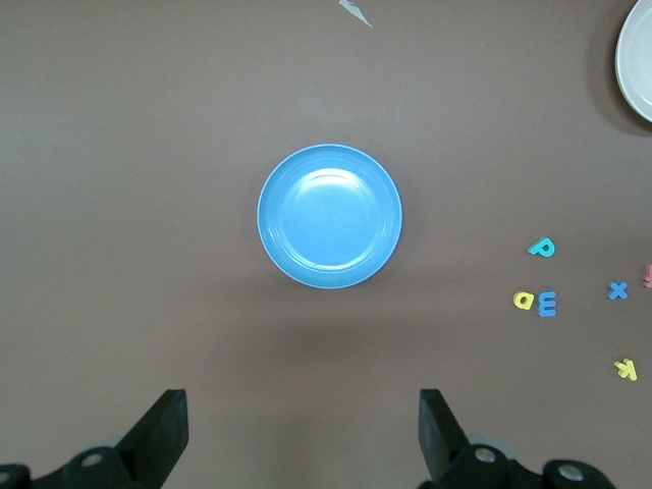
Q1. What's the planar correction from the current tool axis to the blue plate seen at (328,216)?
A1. right: 0.9 centimeters, up: 7.3 centimeters

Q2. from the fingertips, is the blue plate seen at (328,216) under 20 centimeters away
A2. no

